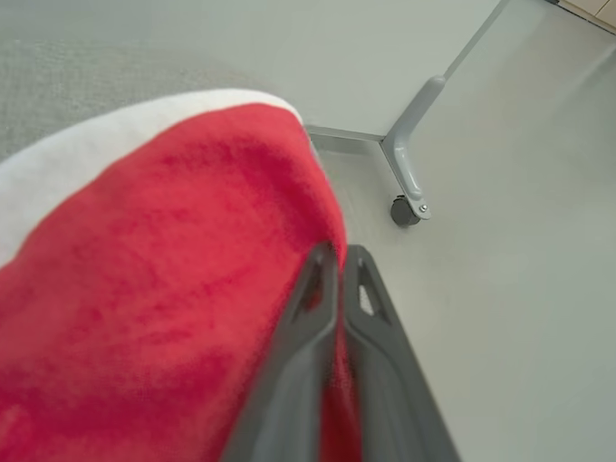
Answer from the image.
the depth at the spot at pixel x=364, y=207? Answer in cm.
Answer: Approx. 96 centimeters
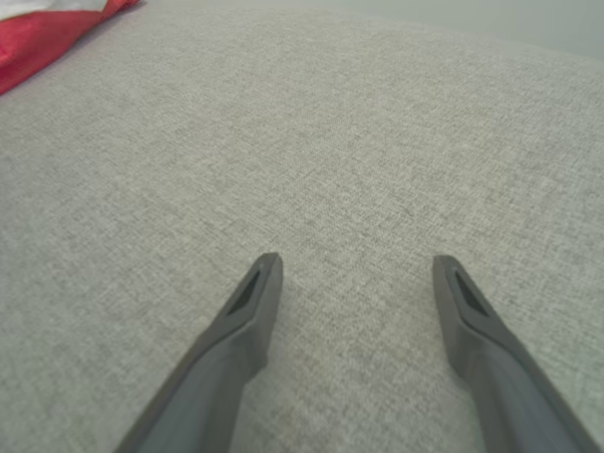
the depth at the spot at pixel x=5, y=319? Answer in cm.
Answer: Approx. 12 centimeters
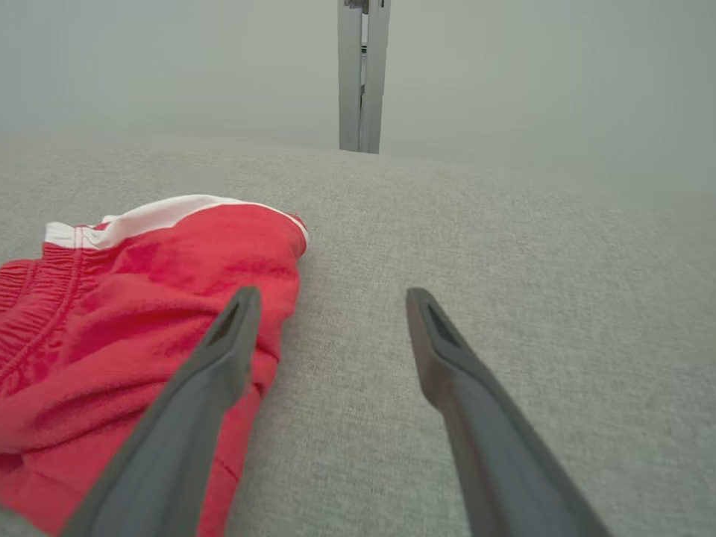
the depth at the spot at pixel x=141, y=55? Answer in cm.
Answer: Approx. 63 centimeters
